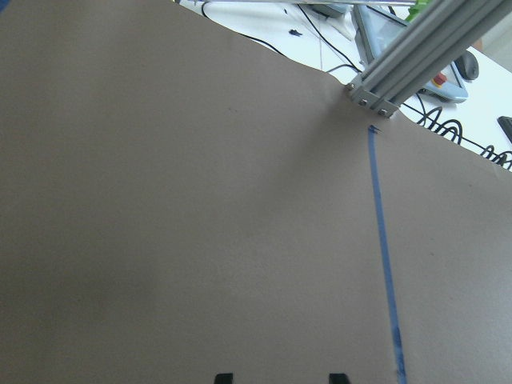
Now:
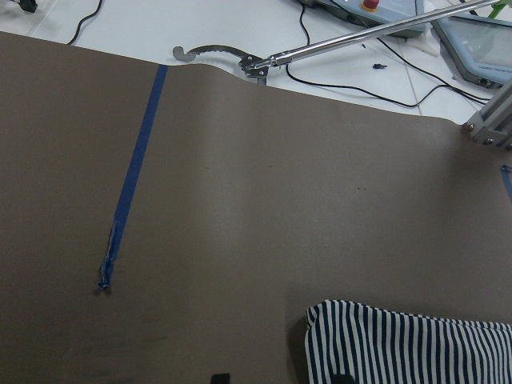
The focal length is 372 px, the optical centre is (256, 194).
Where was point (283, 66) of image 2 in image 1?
[199, 3]
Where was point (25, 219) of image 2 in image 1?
out of view
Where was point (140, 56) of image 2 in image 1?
out of view
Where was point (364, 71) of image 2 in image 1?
[279, 33]
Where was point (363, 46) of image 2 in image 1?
[285, 11]
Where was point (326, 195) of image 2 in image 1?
[194, 105]
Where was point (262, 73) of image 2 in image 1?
out of view
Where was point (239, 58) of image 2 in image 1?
out of view
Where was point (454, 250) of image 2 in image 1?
[304, 180]
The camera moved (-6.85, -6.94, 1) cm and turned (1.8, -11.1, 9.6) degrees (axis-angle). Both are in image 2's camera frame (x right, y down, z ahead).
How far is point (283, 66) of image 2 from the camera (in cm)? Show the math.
Match in image 1: (199, 3)
Lens distortion: small
Corrected for the turn = (199, 3) rotated by (-1.8, 11.1, -9.6) degrees = (242, 27)
Disparity in x = 242 − 283 = -41 px
Pixels from centre = 242 − 256 = -14 px
Depth = (focal length × move right − pixels from centre × move ahead) ÷ disparity = (372 × (-6.85) − (-14) × 1) ÷ (-41) = (-2548.2 − (-14)) ÷ (-41) = -2534.2 ÷ (-41) = 61.8 cm
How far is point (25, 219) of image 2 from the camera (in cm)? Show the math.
Match in image 1: out of view, so can't triangulate
Depth ≈ 27.6 cm
